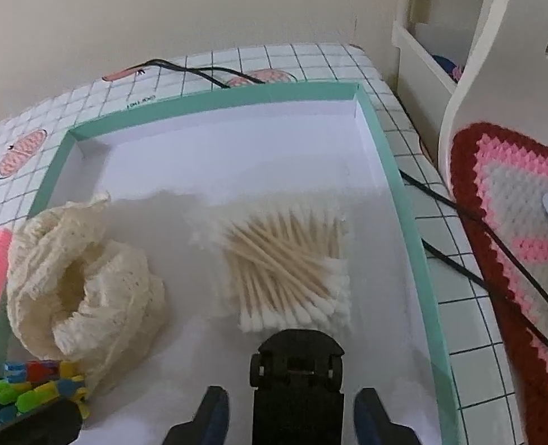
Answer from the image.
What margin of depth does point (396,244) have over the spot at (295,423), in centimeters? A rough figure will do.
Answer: 9 cm
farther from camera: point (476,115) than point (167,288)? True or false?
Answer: True
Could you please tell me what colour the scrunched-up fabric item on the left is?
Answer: The scrunched-up fabric item is cream.
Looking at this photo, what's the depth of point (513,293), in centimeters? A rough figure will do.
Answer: 18 cm
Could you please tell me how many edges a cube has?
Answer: Twelve edges
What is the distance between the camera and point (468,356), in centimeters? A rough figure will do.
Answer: 15 cm
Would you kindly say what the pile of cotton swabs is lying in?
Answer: In a shallow tray
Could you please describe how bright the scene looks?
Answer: Fairly bright and well lit
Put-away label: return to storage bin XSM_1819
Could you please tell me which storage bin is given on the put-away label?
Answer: The storage bin on the label is XSM_1819.
